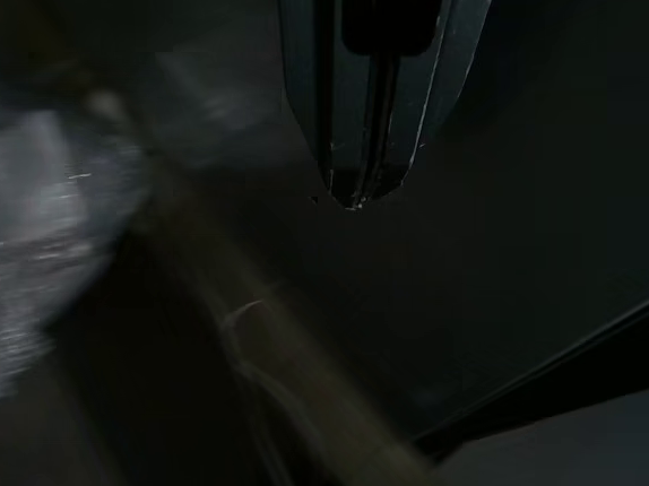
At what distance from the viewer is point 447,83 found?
7.4cm

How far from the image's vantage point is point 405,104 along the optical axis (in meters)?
0.075

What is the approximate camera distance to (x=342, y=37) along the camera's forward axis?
6.7 cm

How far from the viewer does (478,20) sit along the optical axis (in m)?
0.068

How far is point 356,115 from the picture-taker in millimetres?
76

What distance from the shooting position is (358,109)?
0.247 ft
